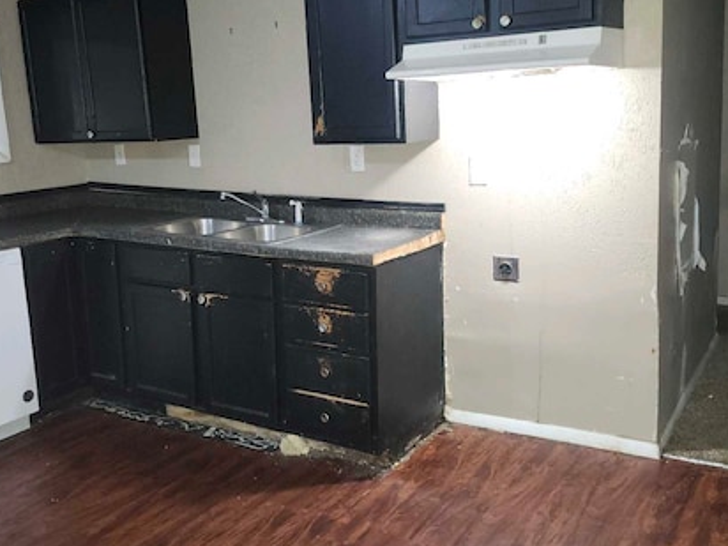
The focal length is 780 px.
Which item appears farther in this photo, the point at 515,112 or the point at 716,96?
the point at 716,96

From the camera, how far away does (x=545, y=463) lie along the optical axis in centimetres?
310

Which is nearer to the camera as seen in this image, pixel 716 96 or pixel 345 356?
pixel 345 356

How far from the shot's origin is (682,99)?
3.10m

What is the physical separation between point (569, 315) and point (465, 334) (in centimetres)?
47

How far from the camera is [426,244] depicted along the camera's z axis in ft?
10.6

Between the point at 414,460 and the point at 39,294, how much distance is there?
6.06 feet

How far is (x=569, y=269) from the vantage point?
3.11 m

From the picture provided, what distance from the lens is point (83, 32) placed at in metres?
3.77

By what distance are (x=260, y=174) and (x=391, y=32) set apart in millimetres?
1110

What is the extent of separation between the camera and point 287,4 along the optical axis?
350 centimetres

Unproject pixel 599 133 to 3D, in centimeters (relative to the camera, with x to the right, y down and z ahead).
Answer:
(89, -53, 292)

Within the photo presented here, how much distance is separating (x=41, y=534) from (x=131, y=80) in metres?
2.06

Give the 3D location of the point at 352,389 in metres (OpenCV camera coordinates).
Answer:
(-0.04, 0.45, 3.03)

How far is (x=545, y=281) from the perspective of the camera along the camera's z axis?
3170mm

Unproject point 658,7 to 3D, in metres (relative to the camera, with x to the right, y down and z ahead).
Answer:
(1.04, -0.94, 2.72)

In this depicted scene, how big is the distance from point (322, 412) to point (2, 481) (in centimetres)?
130

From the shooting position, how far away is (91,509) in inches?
113

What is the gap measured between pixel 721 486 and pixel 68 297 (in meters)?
2.89

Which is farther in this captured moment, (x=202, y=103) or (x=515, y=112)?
(x=202, y=103)

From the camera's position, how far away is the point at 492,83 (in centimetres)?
310
